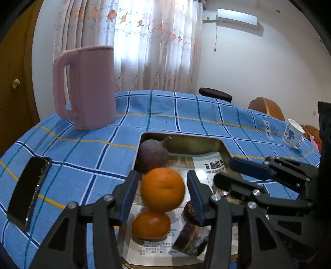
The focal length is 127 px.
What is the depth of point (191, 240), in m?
0.089
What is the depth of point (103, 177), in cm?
17.6
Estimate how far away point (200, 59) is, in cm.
206.5
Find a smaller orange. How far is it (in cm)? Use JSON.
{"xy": [151, 224], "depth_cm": 10.2}
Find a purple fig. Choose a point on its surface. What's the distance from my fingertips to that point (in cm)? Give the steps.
Where the fingertips would meet: pixel (161, 174), depth ≈ 13.1 cm
Purple fig: pixel (152, 155), depth ≈ 17.5 cm
Ahead = object depth - fingertip depth = 17.5 - 13.1 = 4.4 cm
Right of the fingertips ≈ -1.2 cm
Down from the fingertips ≈ -1.5 cm
Distance = √(ahead² + right² + down²) = √(4.4² + (-1.2)² + (-1.5)²) = 4.8 cm
